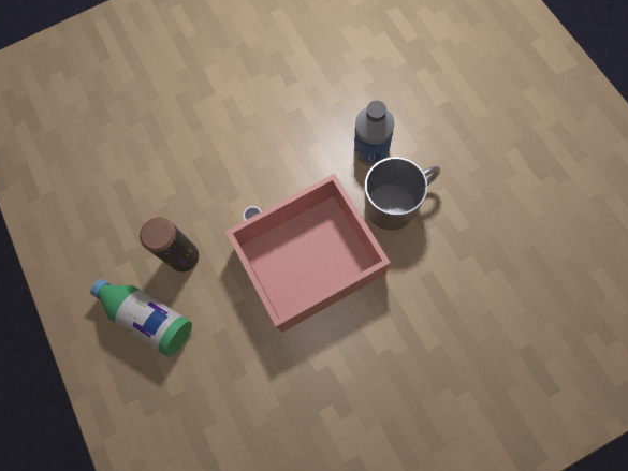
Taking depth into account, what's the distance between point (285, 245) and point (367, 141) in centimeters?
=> About 21.8 cm.
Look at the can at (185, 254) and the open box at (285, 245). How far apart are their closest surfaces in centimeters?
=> About 6.3 cm.
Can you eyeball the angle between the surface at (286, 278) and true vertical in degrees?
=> About 90 deg.
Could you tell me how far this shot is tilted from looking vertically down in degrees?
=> About 18 deg.
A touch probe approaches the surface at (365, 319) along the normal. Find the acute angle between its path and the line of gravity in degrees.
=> About 0 deg.
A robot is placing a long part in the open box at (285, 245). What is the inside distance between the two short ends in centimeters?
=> About 17.8 cm.
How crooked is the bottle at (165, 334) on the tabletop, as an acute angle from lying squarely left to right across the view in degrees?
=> About 31 deg.
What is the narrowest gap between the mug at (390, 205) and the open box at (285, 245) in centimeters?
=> About 2.1 cm.
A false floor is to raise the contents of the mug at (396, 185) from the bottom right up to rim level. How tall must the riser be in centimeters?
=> About 9.0 cm.
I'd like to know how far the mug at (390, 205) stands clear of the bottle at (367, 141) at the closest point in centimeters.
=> About 3.3 cm.
